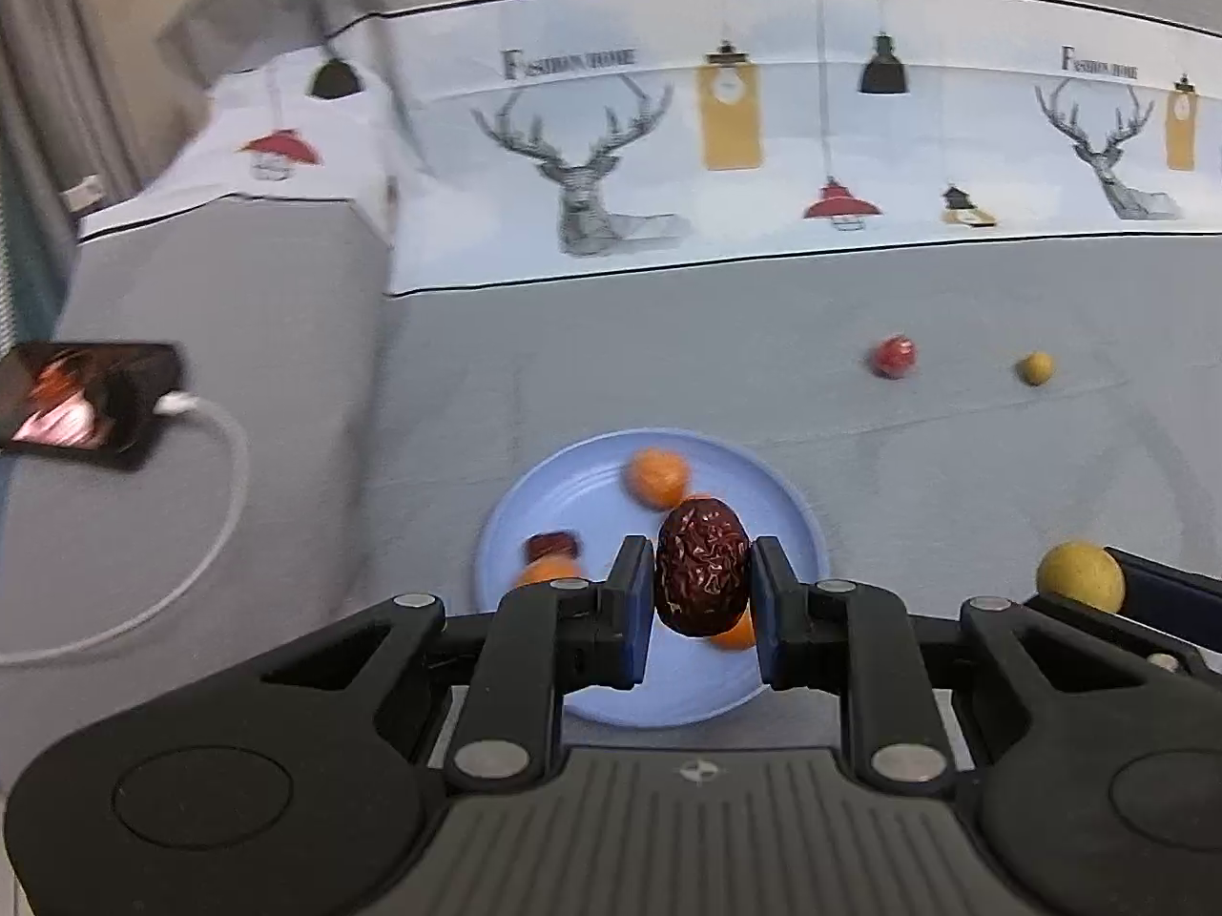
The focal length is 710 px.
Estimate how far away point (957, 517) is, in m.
0.44
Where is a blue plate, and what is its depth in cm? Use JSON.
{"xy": [574, 490], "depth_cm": 43.5}
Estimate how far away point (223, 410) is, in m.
0.30
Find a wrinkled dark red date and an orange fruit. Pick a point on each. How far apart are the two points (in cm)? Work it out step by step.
Wrinkled dark red date: at (702, 542), depth ≈ 14.3 cm
Orange fruit: at (659, 473), depth ≈ 42.6 cm
Offset across the image ≈ 3.6 cm
Depth offset = 42.6 − 14.3 = 28.3 cm
Distance = √(offset across the image² + depth offset²) = √(3.6² + 28.3²) = 28.5 cm
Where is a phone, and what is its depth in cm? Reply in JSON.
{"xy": [108, 378], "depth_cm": 26.9}
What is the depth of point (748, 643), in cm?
36.3
